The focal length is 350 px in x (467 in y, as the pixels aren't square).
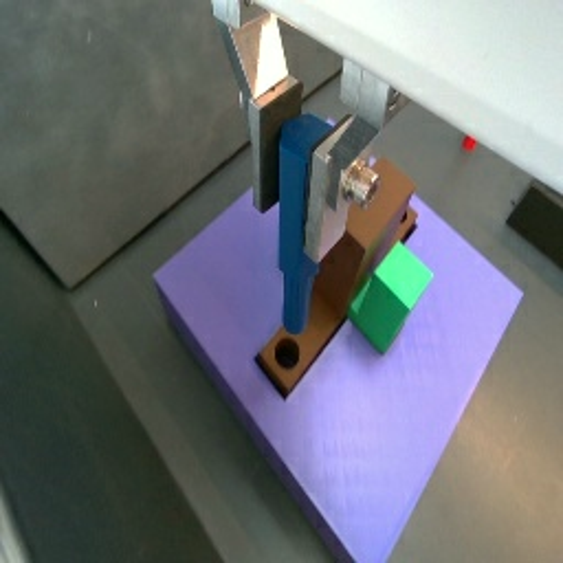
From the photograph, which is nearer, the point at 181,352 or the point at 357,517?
the point at 357,517

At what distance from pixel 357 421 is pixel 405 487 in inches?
1.74

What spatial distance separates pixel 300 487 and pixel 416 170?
33.5 centimetres

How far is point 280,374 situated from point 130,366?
0.148 m

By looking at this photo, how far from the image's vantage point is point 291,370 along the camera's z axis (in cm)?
25.0

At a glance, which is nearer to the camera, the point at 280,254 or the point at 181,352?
the point at 280,254

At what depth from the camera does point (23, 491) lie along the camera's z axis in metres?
0.142

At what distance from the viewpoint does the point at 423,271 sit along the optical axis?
0.237 meters

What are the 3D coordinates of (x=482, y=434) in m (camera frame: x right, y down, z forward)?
(0.184, 0.100, 0.302)

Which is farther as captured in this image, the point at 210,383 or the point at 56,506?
the point at 210,383

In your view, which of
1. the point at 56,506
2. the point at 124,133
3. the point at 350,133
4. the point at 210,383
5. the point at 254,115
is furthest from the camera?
the point at 124,133

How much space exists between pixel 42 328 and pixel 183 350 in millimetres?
112

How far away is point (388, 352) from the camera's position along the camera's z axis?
27.0 cm

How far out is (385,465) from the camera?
23.6cm

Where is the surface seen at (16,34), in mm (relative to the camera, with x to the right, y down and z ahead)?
(-216, -157, 286)

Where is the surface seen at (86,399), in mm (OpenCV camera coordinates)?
(-131, 60, 238)

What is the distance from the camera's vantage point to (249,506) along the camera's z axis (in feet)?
0.881

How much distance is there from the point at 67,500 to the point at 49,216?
22.7cm

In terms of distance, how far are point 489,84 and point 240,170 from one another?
1.219 ft

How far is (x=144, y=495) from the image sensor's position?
222mm

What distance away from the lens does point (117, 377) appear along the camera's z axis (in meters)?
0.305

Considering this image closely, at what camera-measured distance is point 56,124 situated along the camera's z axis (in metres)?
0.310

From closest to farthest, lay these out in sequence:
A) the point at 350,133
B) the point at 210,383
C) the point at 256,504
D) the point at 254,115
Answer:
the point at 350,133
the point at 254,115
the point at 256,504
the point at 210,383
